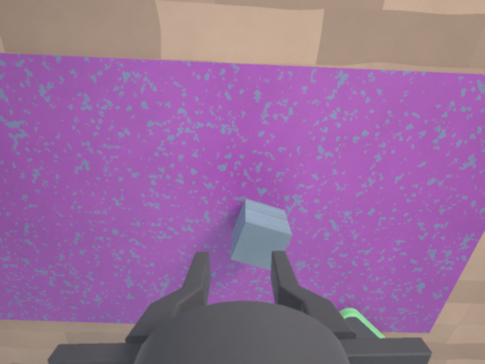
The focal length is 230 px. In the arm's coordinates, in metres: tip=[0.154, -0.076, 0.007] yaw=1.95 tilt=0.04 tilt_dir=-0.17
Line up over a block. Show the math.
Block: pixel (259, 233)
Where the gripper would land: (240, 249)
Gap right in the picture: about 0.011 m
Gap up in the picture: about 0.012 m
Picture right, in the arm's axes = (cos(yaw), sin(yaw)) = (cos(1.95), sin(1.95)) = (-0.370, 0.929)
Picture up, in the arm's axes = (-sin(yaw), cos(yaw)) = (-0.929, -0.370)
Move = gap right * picture right + gap up * picture up = 0.011 * (-0.370, 0.929) + 0.012 * (-0.929, -0.370) = (-0.015, 0.006) m
New position = tip + move = (0.154, -0.076) + (-0.015, 0.006) = (0.139, -0.070) m
Distance to move = sqrt((-0.015)^2 + 0.006^2) = 0.016 m
Already lined up (within 0.02 m)? 0.016 < 0.02, so yes
